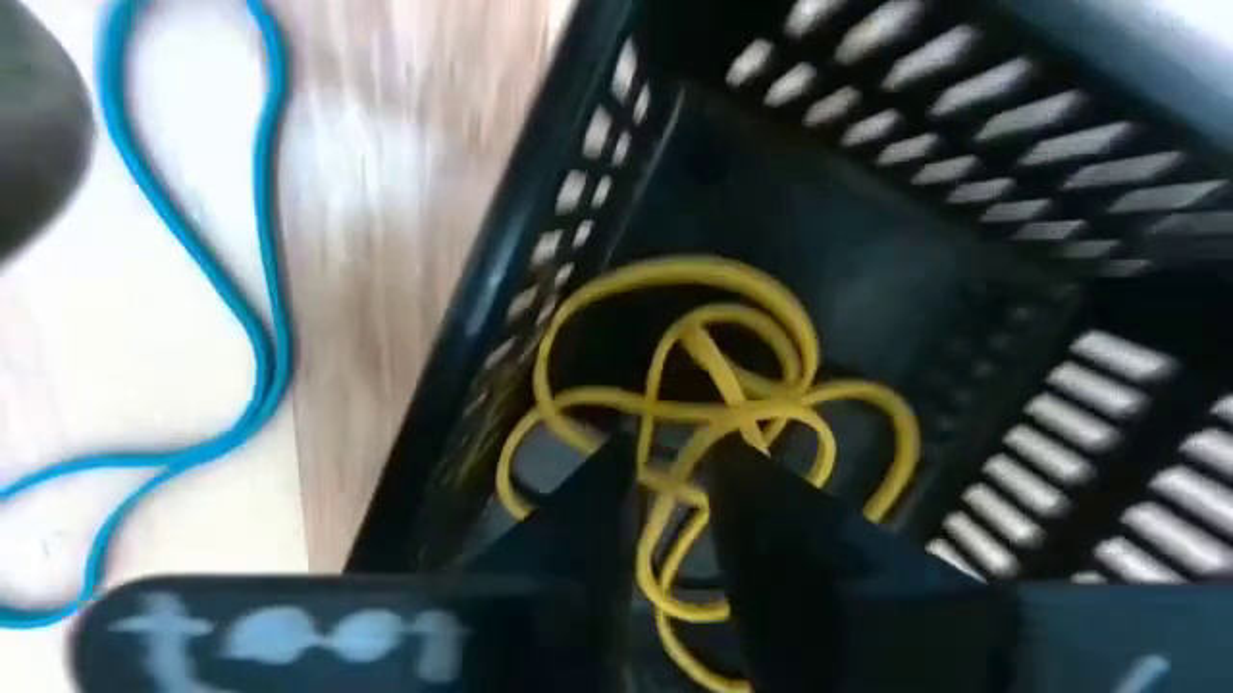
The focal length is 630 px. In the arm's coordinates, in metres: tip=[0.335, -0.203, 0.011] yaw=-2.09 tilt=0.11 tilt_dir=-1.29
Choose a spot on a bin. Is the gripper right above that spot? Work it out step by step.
Bin: at (1002, 251)
Spot straight below the gripper: (670, 441)
Error right in the image ≈ 0.058 m
Error up in the image ≈ 0.035 m
Image right, in the arm's axes = (cos(yaw), sin(yaw)) = (cos(-2.09), sin(-2.09)) = (-0.496, -0.868)
Image up, in the arm's axes = (-sin(yaw), cos(yaw)) = (0.868, -0.496)
Move = error right * image right + error up * image up = 0.058 * (-0.496, -0.868) + 0.035 * (0.868, -0.496) = (0.002, -0.068) m
Target = tip + move = (0.335, -0.203) + (0.002, -0.068) = (0.337, -0.271) m
Length of the move = sqrt(0.002^2 + (-0.068)^2) = 0.068 m
Lined up (within 0.02 m)? 0.068 >= 0.02, so no
